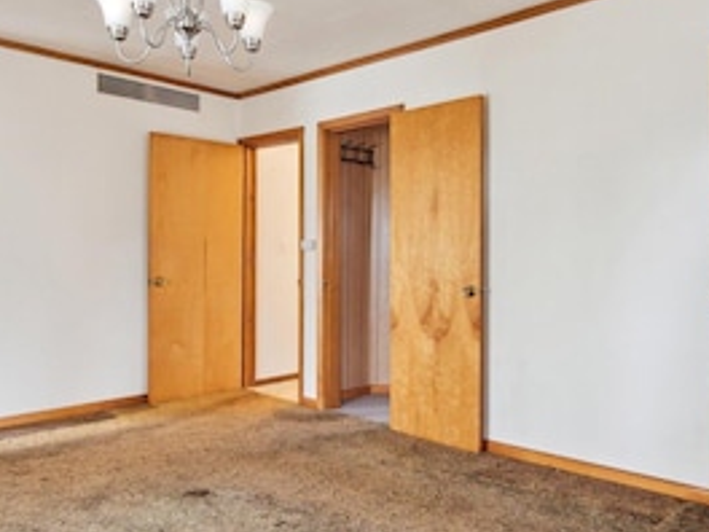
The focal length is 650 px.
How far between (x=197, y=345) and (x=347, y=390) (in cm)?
131

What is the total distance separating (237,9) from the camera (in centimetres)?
255

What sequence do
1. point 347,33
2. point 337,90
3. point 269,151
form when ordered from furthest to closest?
point 269,151 → point 337,90 → point 347,33

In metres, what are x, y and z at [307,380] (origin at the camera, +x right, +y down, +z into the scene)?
(-0.33, 0.90, 5.31)

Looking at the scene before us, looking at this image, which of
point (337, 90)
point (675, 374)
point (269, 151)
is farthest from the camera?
point (269, 151)

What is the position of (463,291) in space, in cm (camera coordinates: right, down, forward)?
(70, 15, 401)

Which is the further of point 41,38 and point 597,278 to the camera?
point 41,38

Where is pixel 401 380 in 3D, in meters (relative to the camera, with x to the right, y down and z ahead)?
(0.35, 0.76, 4.40)

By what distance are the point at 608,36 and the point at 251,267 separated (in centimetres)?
368

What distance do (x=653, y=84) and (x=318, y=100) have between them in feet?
9.07

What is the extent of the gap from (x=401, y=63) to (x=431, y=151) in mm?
768

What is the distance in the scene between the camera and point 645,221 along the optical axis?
3174 mm

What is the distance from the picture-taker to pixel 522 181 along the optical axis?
148 inches

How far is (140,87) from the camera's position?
5318mm

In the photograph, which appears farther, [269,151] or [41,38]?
[269,151]

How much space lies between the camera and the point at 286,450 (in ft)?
13.4

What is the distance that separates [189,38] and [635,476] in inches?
116

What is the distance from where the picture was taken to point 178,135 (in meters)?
5.56

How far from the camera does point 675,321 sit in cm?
306

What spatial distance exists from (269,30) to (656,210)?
2660 mm

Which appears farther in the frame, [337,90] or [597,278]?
[337,90]

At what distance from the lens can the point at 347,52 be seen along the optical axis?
4671 mm

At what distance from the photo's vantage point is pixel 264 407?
5.24m
